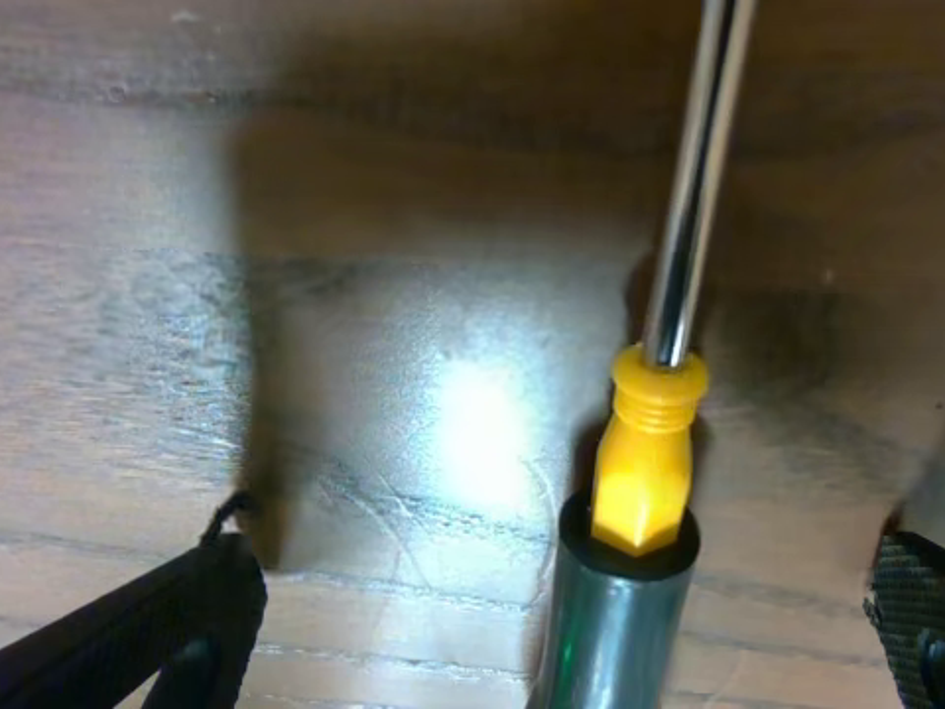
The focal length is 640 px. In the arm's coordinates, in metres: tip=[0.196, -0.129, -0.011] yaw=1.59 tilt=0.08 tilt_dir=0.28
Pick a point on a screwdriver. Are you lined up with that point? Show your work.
Screwdriver: at (630, 542)
Going straight down, the gripper lands at: (559, 586)
Offset right in the picture ≈ 0.008 m
Offset up in the picture ≈ 0.020 m
Picture right, in the arm's axes = (cos(yaw), sin(yaw)) = (cos(1.59), sin(1.59)) = (-0.019, 1.000)
Picture up, in the arm's axes = (-sin(yaw), cos(yaw)) = (-1.000, -0.019)
Move = offset right × picture right + offset up × picture up = 0.008 × (-0.019, 1.000) + 0.020 × (-1.000, -0.019) = (-0.020, 0.008) m
Target = tip + move = (0.196, -0.129) + (-0.020, 0.008) = (0.176, -0.121) m
Distance to move = √((-0.020)² + 0.008²) = 0.022 m
Lined up (within 0.02 m)? 0.022 ≥ 0.02, so no
